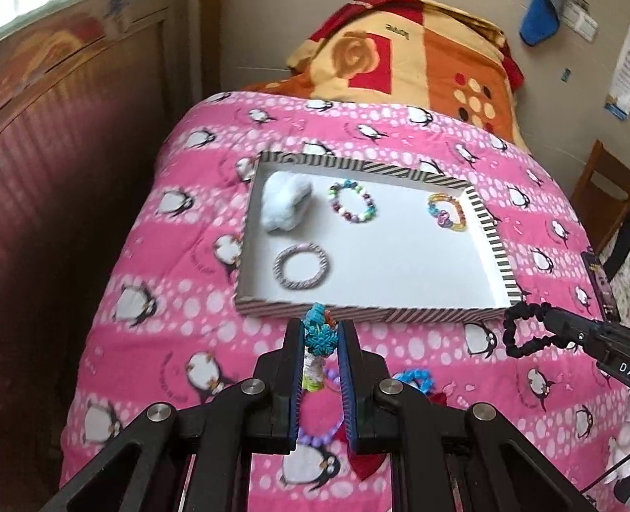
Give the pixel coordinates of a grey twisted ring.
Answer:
(300,266)

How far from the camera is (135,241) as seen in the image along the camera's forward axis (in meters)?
0.313

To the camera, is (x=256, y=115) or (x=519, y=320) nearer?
(x=519, y=320)

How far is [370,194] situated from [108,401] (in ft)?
1.336

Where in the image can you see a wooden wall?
[26, 230]

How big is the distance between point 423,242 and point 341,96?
35.5 cm

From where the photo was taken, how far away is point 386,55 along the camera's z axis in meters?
0.524

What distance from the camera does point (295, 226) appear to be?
0.364 meters

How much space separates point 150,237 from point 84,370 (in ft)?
0.554

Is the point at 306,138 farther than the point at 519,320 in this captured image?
Yes

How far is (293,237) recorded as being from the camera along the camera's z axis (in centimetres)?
35.5

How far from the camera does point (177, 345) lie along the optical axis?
0.261 m

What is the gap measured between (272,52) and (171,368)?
779 millimetres

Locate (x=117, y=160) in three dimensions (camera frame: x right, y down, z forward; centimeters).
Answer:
(-35.3, -17.0, 44.4)

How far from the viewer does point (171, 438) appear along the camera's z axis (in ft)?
0.182

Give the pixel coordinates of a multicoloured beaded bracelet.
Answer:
(321, 337)

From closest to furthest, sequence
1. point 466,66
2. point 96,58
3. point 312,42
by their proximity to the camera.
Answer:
1. point 96,58
2. point 466,66
3. point 312,42

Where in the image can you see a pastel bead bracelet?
[353, 202]

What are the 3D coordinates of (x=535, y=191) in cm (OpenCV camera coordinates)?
(44.8, -13.3, 49.4)

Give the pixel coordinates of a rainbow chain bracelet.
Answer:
(446,212)

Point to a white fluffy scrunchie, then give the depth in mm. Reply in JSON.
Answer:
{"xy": [285, 200], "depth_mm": 325}

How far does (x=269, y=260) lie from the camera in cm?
33.1

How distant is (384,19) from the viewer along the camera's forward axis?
52.0cm
